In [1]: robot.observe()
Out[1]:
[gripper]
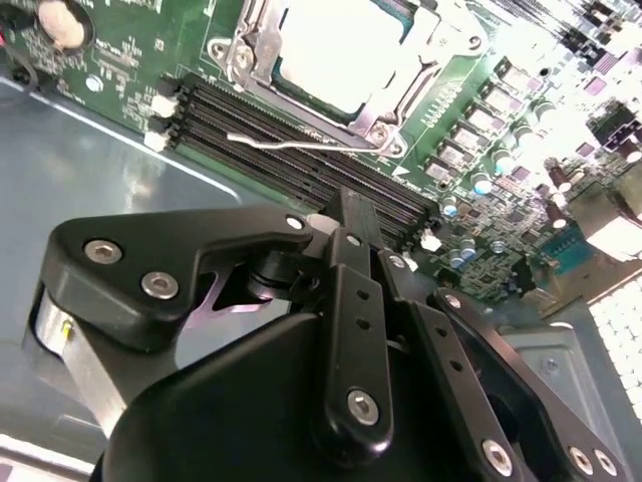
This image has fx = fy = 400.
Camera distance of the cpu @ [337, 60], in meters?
It's about 0.166m away.
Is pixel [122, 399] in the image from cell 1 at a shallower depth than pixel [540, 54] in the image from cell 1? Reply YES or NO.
YES
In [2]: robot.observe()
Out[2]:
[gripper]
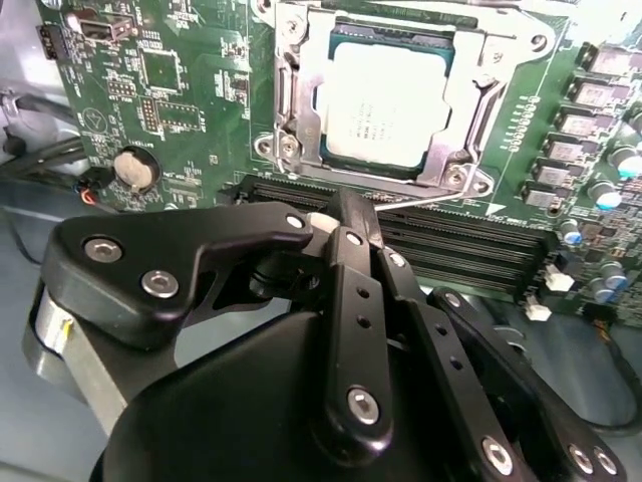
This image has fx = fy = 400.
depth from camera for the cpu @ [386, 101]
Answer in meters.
The camera is 0.147m from the cpu @ [386, 101].
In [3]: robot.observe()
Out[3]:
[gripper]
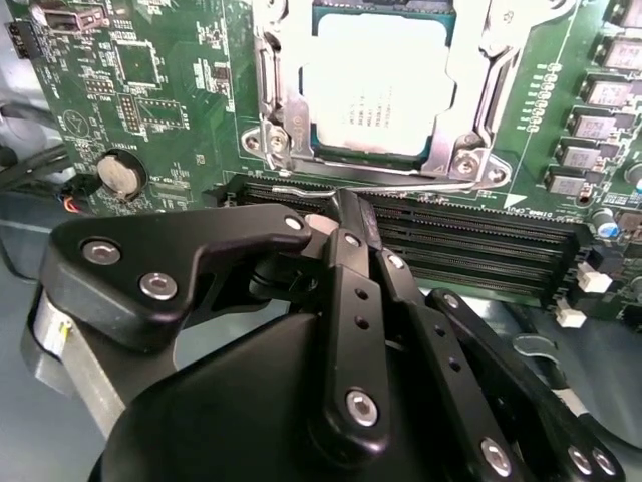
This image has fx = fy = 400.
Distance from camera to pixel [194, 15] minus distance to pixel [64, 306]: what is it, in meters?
About 0.066m.
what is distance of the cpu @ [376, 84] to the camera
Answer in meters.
Looks like 0.129m.
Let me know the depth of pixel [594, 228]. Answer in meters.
Estimated at 0.148m.
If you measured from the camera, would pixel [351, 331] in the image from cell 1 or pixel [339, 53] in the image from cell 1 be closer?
Pixel [351, 331] in the image from cell 1 is in front.
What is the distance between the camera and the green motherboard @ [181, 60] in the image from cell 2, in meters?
0.162m or so.
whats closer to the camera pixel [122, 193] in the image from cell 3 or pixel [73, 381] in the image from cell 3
Pixel [73, 381] in the image from cell 3, by the look of it.
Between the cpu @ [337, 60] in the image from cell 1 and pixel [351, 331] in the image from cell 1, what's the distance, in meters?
Straight line: 0.127m.
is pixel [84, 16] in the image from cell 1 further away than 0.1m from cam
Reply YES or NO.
YES
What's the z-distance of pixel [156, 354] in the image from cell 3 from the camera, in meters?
It's about 0.074m away.
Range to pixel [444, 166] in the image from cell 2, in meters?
Maybe 0.161m.
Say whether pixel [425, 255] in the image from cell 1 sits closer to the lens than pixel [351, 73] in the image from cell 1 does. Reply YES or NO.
NO
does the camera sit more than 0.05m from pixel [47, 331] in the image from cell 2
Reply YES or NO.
YES
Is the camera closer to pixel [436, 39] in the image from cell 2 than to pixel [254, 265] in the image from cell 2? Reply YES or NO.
NO
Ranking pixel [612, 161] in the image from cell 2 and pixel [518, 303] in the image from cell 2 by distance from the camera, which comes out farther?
That's pixel [518, 303] in the image from cell 2.
